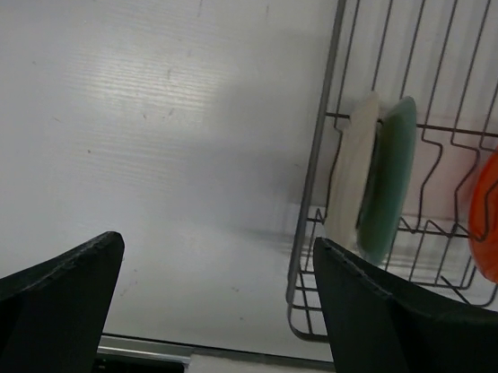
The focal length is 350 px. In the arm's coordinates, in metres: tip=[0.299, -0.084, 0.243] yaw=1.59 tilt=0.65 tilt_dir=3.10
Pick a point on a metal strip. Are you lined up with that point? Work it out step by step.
Metal strip: pixel (144, 348)
Where the gripper would land if it went straight down: (214, 167)
Error right in the image: about -0.086 m
Error up in the image: about -0.224 m
Image right, in the arm's axes = (cos(yaw), sin(yaw)) = (cos(1.59), sin(1.59)) = (-0.019, 1.000)
Image up, in the arm's axes = (-sin(yaw), cos(yaw)) = (-1.000, -0.019)
Move = error right * image right + error up * image up = -0.086 * (-0.019, 1.000) + (-0.224) * (-1.000, -0.019) = (0.226, -0.082) m
New position = tip + move = (0.299, -0.084) + (0.226, -0.082) = (0.525, -0.166) m
Length of the move = sqrt(0.226^2 + (-0.082)^2) = 0.240 m
Lined up (within 0.02 m)? 0.240 >= 0.02, so no
